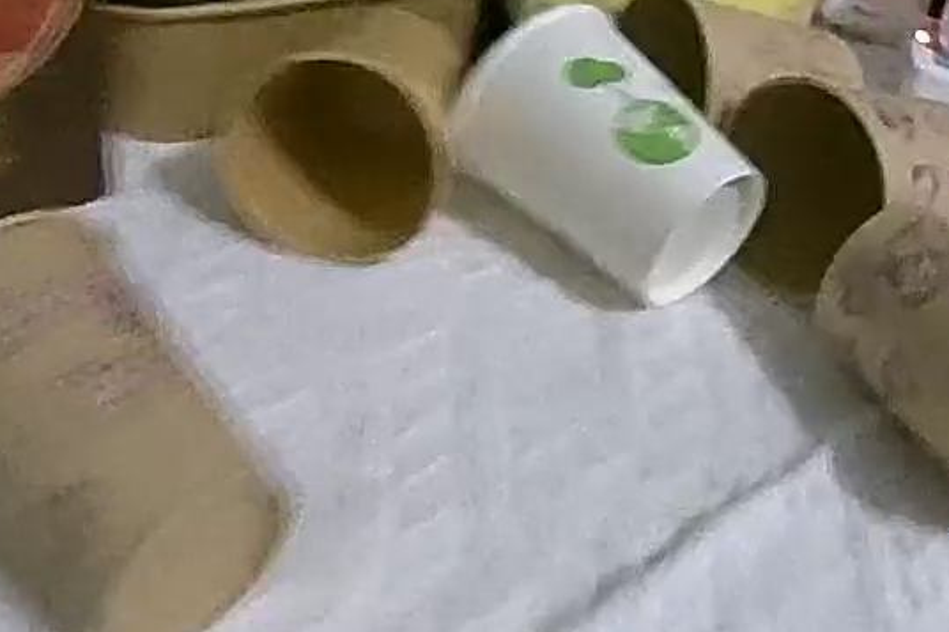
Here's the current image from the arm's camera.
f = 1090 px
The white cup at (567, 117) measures 2.4 inches across.
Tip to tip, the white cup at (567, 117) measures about 4.1 inches.
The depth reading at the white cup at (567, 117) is 12.8 inches.
